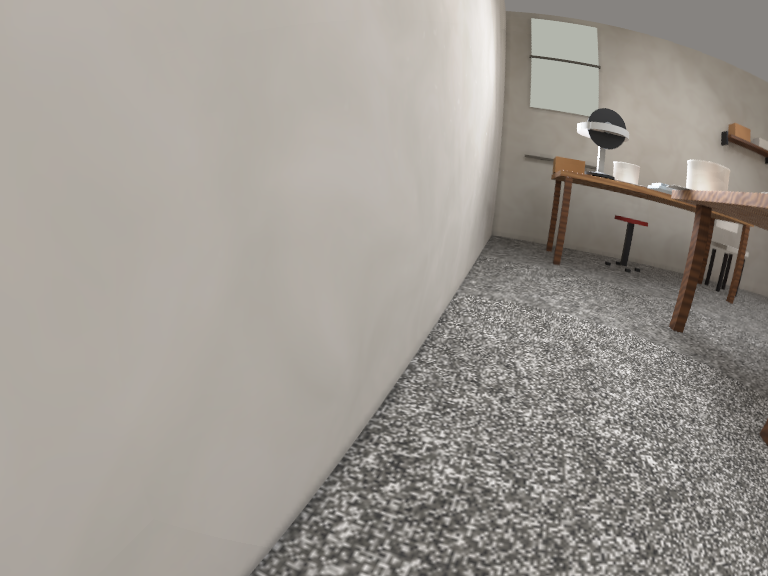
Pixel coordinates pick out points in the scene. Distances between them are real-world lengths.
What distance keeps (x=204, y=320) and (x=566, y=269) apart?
282.8 centimetres

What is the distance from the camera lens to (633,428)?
70.5 centimetres

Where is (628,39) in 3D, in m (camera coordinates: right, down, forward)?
(3.019, -3.068, 2.645)

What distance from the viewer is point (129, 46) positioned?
5.49 inches

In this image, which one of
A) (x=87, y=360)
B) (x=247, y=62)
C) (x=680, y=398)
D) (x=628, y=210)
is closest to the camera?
(x=87, y=360)

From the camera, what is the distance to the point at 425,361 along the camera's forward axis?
1051 millimetres

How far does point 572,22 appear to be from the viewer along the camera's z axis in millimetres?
2866

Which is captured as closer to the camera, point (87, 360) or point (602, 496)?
point (87, 360)

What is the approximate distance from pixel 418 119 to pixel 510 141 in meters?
3.555

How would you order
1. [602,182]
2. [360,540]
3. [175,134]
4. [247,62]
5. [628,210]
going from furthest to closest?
1. [628,210]
2. [602,182]
3. [360,540]
4. [247,62]
5. [175,134]

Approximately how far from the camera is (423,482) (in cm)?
58.7

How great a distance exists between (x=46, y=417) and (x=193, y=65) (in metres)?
0.270

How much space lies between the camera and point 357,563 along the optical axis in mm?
408

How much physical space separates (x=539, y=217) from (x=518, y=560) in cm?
396.8

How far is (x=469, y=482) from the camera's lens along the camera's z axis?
0.587 metres

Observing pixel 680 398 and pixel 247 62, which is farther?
pixel 680 398

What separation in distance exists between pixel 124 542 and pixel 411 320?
0.848 m

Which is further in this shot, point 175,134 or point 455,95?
point 455,95

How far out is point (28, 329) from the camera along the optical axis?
121mm

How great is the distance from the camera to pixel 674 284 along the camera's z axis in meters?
2.487

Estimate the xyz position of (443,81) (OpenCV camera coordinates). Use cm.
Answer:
(17.2, -59.6, 85.4)

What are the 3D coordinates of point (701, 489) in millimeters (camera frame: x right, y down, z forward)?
(744, 472, 449)

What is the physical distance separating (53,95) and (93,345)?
0.161 metres
